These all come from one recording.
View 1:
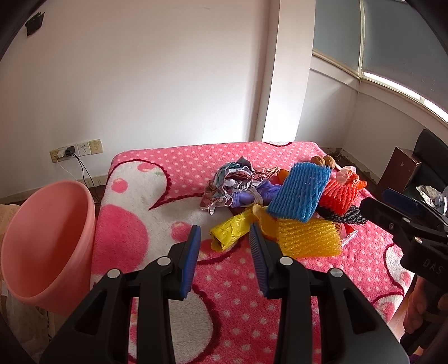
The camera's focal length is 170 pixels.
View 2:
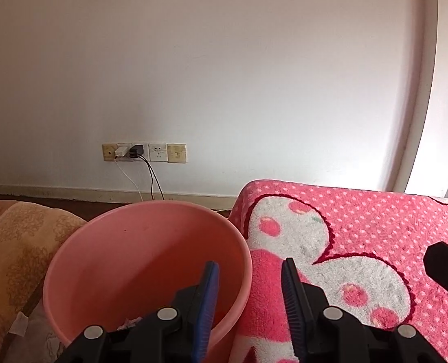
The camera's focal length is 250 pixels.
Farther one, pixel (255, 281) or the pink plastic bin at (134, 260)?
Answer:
pink plastic bin at (134, 260)
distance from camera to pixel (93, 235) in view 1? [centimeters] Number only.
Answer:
15.7
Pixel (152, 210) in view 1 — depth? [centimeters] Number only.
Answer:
22.2
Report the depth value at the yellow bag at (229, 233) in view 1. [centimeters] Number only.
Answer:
17.9
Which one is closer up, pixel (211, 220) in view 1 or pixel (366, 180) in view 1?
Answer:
pixel (211, 220) in view 1
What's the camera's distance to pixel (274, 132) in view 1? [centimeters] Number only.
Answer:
102.4
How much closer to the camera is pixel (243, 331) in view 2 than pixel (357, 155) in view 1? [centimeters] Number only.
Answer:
129.4
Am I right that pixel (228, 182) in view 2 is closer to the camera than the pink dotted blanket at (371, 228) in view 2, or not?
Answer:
no
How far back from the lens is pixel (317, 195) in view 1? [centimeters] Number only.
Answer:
17.3
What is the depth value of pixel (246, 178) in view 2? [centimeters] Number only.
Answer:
110.6
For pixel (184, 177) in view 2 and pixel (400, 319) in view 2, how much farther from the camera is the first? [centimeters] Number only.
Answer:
96.3
